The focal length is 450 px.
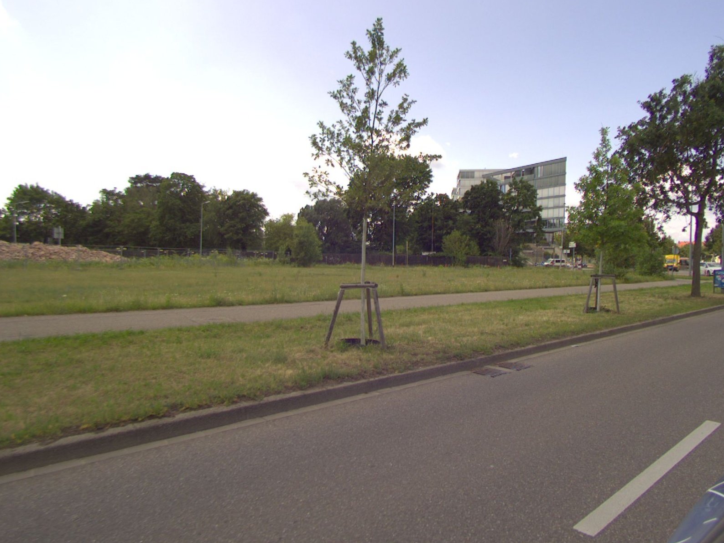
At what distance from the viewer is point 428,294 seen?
17698 millimetres

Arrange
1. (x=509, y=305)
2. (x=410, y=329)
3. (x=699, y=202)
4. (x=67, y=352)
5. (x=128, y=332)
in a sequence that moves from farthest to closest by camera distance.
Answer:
(x=699, y=202)
(x=509, y=305)
(x=410, y=329)
(x=128, y=332)
(x=67, y=352)

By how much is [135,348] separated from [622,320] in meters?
10.8

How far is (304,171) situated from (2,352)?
16.9 feet

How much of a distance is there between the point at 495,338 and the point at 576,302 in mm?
10165

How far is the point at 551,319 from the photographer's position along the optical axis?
1147cm

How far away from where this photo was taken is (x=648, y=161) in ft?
65.7

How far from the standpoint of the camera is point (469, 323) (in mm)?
10574

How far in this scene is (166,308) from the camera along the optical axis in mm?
11728

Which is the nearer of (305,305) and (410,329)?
(410,329)

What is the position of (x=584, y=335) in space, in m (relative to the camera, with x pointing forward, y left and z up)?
(9.36, -4.57, -1.27)

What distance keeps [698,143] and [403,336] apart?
658 inches

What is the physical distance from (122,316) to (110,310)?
0.98 metres

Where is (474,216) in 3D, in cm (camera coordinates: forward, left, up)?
(8000, -1989, 935)

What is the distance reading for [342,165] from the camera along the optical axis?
268 inches

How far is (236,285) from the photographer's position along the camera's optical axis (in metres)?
22.5

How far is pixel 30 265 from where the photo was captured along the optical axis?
35.8m

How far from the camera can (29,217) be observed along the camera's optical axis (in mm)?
78678

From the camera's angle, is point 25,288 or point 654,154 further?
point 654,154

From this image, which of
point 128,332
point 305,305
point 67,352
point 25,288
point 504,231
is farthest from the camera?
point 504,231

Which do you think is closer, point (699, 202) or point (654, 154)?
point (654, 154)

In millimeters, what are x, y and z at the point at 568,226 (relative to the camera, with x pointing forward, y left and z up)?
(13730, -6245, 1304)

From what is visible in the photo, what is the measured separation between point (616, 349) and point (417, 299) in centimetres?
818
